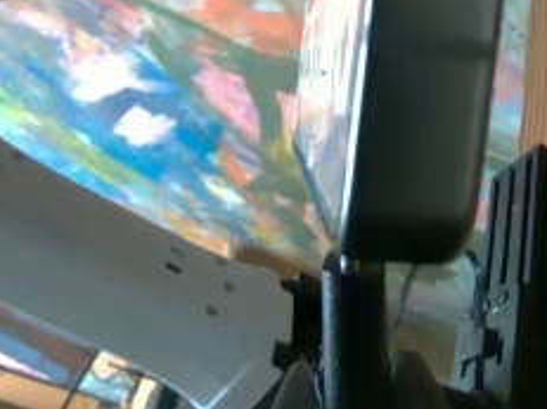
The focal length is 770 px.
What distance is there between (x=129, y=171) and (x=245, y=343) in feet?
3.912

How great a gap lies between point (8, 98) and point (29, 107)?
0.040 meters

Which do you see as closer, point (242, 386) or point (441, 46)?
point (441, 46)

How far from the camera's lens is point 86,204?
36.0 centimetres

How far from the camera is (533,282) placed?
1.496 ft

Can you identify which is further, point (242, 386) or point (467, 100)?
point (242, 386)

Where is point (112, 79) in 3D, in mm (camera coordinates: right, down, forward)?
(-261, -208, 1271)

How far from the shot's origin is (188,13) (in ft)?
3.527

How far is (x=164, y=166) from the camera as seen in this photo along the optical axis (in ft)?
4.823

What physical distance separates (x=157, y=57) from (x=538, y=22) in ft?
2.308

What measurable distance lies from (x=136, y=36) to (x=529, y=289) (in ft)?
2.778

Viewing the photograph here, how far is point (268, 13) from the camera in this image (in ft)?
3.365

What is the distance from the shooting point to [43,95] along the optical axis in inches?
54.02

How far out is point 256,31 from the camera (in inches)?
42.00

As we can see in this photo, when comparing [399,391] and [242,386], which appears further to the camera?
[242,386]

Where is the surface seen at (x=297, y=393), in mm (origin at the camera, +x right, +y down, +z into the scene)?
(3, 20, 84)

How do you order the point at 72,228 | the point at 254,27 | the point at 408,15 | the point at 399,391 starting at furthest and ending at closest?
the point at 254,27
the point at 72,228
the point at 399,391
the point at 408,15

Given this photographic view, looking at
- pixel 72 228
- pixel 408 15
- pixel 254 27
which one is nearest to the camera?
pixel 408 15

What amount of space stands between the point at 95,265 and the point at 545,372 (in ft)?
0.840

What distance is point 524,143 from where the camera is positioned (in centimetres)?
56.9

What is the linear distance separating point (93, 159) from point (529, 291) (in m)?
1.191

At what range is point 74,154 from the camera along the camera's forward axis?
1.528 meters

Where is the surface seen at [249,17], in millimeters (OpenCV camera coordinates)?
(-31, -258, 1047)
